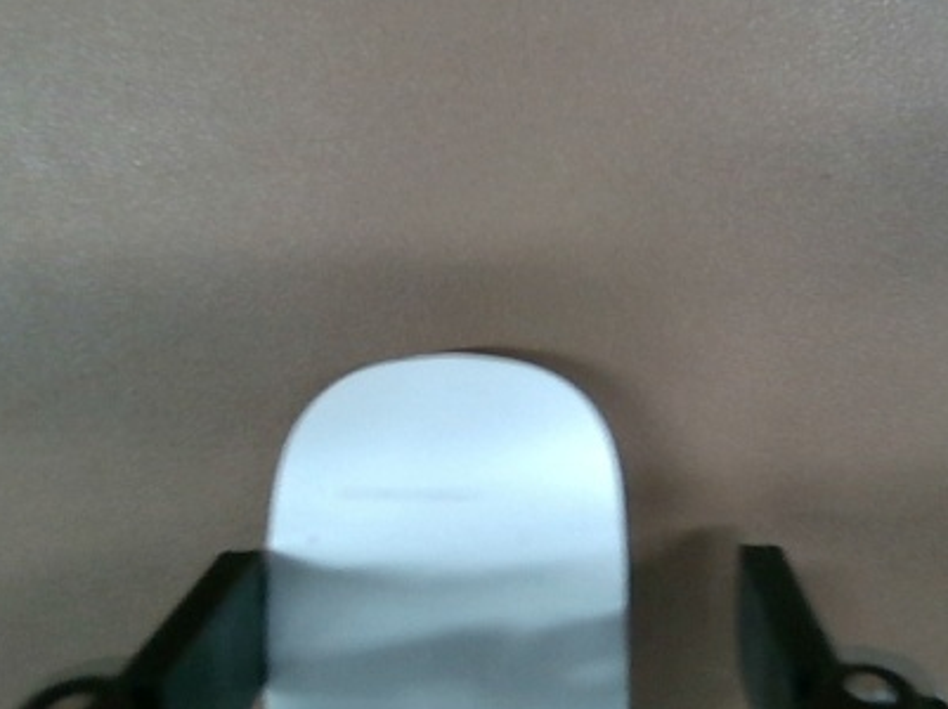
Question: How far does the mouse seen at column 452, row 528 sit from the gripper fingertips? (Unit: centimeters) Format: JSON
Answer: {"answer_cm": 3.4}

